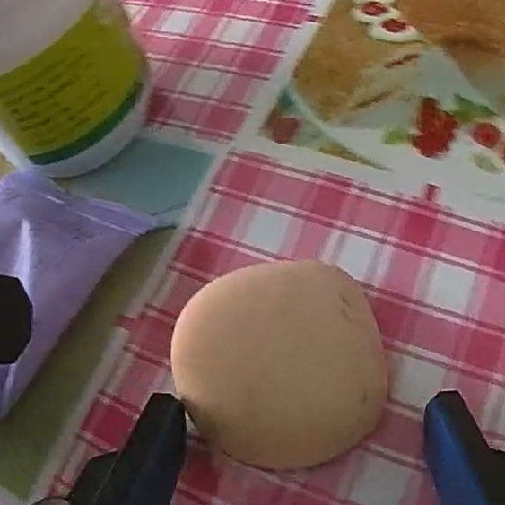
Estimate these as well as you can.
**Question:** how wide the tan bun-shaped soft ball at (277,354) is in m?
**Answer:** 0.047 metres, roughly.

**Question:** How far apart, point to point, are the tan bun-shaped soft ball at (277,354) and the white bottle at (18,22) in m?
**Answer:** approx 0.100 metres

